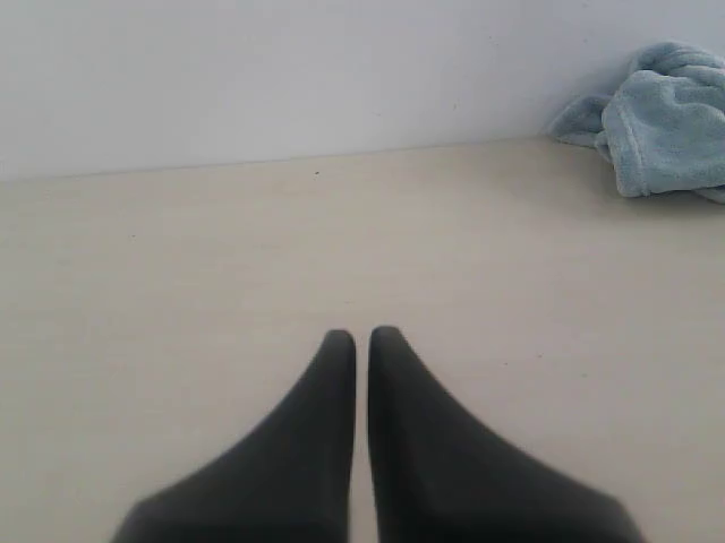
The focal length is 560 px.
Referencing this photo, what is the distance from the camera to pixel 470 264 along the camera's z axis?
0.47 metres

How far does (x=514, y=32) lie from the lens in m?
0.62

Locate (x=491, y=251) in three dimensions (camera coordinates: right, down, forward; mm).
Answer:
(113, 5, 482)

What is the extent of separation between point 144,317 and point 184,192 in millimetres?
217

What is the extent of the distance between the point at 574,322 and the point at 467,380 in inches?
3.85

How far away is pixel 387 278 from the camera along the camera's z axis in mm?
459

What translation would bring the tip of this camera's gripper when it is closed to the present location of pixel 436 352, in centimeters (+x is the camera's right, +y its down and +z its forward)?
(5.1, 4.1, 26.5)

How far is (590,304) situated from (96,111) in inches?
21.90

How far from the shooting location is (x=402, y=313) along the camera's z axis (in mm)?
421

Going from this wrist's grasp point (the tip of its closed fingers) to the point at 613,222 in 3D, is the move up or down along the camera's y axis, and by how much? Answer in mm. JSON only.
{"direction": "up", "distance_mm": 54}

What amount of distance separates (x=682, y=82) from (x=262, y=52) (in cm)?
42.0

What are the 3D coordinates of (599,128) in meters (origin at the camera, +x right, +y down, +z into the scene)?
(0.273, -0.135, 0.641)

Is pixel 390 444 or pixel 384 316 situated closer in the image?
pixel 390 444

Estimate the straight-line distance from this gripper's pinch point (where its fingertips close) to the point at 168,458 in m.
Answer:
0.26

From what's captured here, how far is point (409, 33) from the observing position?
61.1cm

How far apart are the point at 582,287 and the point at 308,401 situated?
1.285 ft

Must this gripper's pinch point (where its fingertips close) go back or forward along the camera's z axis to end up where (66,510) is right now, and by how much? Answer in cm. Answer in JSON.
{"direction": "forward", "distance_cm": 18.6}

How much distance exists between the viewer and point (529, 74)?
2.110 ft

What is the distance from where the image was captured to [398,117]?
662 mm

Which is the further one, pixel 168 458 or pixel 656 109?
pixel 656 109

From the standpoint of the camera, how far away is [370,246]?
1.653ft

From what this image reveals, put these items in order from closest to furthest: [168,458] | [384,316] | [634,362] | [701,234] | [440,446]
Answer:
[440,446]
[168,458]
[634,362]
[384,316]
[701,234]

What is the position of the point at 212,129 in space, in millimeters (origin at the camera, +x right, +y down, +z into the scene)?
(-174, -138, 658)

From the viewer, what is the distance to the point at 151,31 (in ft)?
1.95

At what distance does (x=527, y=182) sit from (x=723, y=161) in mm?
171

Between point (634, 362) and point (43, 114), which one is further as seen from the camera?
point (43, 114)

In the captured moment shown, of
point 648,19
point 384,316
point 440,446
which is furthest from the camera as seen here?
point 648,19
